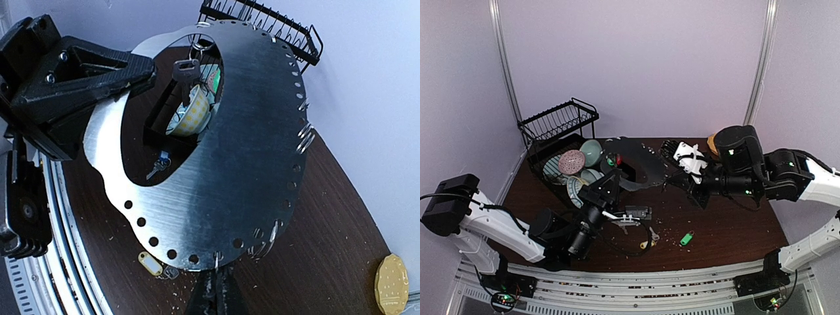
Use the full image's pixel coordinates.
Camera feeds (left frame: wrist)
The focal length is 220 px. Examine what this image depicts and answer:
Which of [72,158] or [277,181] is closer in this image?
[277,181]

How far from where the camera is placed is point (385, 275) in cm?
43.5

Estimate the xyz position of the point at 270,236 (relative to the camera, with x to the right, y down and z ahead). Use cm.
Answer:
(2.6, 3.6, 9.2)

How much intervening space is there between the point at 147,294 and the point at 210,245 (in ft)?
1.003

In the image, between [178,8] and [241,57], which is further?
[178,8]

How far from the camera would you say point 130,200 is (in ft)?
0.308

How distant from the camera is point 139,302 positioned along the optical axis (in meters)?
0.293

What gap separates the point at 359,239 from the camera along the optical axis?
49.4 centimetres

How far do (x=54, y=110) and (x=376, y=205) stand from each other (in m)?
0.754

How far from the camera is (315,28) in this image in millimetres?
562

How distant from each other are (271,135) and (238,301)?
0.079 meters

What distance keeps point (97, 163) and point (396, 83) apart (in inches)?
25.43

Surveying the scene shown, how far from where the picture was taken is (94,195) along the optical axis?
1.195 feet

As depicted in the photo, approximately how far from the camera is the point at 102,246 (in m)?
0.323

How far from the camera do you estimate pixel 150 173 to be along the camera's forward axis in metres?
0.422

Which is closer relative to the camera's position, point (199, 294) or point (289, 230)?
point (199, 294)

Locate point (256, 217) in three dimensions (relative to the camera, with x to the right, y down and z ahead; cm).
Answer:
(1.9, 2.7, 9.5)
